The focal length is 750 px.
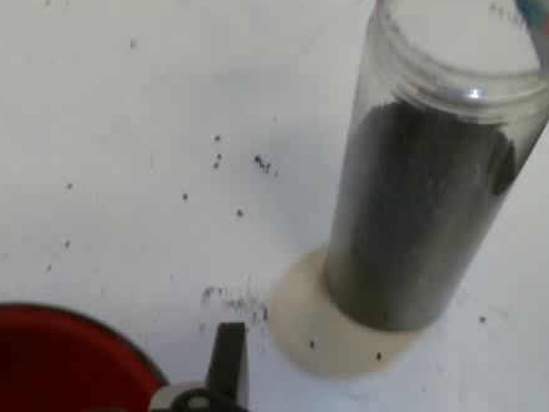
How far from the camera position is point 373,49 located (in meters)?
0.230

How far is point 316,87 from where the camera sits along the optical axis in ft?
1.445

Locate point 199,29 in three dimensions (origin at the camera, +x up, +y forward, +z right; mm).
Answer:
(109, 463, -46)

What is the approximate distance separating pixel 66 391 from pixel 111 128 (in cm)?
15.9

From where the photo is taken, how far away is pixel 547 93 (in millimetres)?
217

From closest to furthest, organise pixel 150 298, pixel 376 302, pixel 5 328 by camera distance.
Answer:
pixel 5 328, pixel 376 302, pixel 150 298

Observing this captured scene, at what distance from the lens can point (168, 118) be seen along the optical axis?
0.427 metres

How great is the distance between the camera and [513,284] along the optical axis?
0.375 metres

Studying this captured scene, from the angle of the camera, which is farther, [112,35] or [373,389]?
[112,35]

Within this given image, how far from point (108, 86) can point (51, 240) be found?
0.104 meters

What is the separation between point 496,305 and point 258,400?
12.5 cm

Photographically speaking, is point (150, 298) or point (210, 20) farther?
point (210, 20)

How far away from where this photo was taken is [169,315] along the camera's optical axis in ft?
1.197

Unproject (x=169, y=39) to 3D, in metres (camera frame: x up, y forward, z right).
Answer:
(0.102, 0.458, -0.064)

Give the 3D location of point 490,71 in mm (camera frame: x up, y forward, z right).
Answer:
(38, 215, 61)

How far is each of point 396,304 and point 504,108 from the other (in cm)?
13.7

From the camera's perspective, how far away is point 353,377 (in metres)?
0.349

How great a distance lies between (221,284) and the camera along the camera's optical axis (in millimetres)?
374

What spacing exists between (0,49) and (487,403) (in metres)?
0.337

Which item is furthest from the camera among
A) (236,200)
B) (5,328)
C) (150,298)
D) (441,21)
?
(236,200)

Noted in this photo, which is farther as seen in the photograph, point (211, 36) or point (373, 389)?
point (211, 36)

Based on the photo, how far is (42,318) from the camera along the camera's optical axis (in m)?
0.305

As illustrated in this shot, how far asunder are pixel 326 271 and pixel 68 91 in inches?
7.34
